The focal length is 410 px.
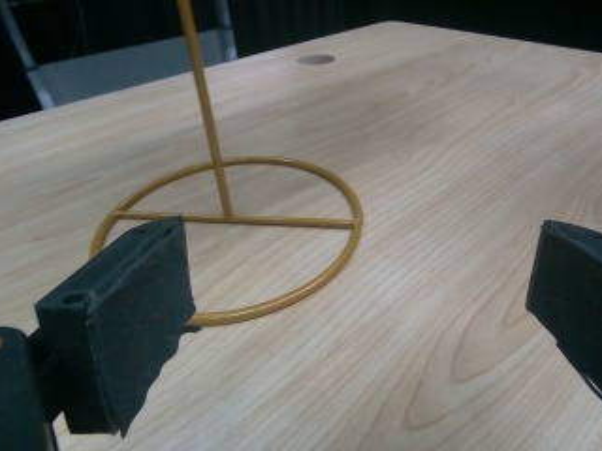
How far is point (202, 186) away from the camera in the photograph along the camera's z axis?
0.965ft

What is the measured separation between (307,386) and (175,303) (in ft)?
0.301

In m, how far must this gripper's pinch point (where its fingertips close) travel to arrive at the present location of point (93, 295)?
0.068

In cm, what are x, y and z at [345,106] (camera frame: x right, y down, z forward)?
(4.4, -11.7, 39.9)

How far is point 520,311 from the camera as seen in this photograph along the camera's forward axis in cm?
18.3

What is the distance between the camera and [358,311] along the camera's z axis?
0.191 metres

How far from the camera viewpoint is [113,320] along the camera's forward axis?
0.068 metres

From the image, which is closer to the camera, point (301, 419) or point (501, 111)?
point (301, 419)

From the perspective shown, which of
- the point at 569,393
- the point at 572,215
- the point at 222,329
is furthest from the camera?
the point at 572,215

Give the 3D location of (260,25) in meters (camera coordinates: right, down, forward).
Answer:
(-0.229, -1.150, 2.351)

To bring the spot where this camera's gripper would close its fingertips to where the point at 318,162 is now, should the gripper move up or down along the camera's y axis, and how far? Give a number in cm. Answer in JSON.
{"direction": "up", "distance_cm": 5.6}

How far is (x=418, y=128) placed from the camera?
1.144 ft

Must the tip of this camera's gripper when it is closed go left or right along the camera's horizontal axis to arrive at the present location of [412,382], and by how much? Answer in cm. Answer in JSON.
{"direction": "right", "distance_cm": 2.9}

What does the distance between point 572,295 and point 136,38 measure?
214.2 cm

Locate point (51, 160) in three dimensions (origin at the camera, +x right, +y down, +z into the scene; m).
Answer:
(-0.207, -0.054, 0.349)

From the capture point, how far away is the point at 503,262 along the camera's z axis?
20.9 centimetres

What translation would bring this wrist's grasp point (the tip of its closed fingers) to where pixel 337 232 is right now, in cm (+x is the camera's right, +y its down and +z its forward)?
(0.6, -0.4, 12.7)

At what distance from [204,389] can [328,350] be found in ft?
0.174

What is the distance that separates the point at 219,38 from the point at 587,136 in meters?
1.729

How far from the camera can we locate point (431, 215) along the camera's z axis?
247 millimetres

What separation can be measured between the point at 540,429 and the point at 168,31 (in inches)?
86.42

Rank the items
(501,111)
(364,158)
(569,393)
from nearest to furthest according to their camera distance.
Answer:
(569,393) < (364,158) < (501,111)

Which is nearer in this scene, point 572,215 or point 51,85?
point 572,215

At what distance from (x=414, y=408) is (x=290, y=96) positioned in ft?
1.152

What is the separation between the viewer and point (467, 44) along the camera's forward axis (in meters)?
0.556

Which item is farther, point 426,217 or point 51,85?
point 51,85

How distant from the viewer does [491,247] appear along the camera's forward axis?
8.65 inches
